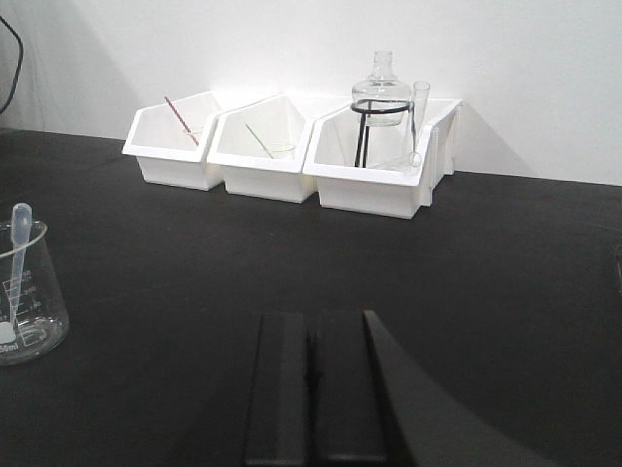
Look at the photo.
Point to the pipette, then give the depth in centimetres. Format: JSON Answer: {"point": [18, 255], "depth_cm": 36.5}
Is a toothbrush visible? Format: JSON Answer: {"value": false}
